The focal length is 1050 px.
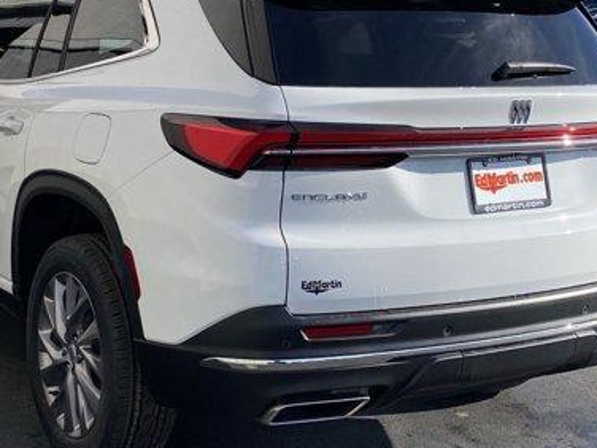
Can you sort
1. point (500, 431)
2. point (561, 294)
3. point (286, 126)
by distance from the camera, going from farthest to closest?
point (500, 431) > point (561, 294) > point (286, 126)

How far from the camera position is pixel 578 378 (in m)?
4.94

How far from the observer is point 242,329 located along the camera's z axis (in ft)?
9.99

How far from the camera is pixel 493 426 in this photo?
14.3 ft

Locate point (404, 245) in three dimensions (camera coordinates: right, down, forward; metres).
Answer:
(0.31, 0.06, 3.15)

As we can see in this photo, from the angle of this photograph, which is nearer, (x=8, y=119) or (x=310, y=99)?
(x=310, y=99)

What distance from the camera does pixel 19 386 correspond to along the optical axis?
4.60 m

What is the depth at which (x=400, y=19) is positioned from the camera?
333 cm

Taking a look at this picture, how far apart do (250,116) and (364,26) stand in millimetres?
532

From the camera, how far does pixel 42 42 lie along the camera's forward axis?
4110mm

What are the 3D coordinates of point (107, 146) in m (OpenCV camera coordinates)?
(-0.63, -0.25, 3.43)

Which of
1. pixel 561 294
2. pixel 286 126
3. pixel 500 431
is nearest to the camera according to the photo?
pixel 286 126

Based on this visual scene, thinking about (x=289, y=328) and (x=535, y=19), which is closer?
(x=289, y=328)

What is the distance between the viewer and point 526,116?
133 inches

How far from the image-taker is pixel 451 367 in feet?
10.6

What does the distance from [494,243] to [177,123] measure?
1.05m

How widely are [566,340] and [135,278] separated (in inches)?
55.4

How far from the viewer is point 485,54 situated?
135 inches

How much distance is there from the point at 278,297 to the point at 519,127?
969mm

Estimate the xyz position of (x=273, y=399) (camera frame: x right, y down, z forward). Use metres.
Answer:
(-0.07, 0.51, 3.10)

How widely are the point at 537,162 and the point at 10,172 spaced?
1975mm

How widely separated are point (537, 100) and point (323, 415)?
1.20 metres

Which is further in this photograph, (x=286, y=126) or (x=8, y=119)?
(x=8, y=119)
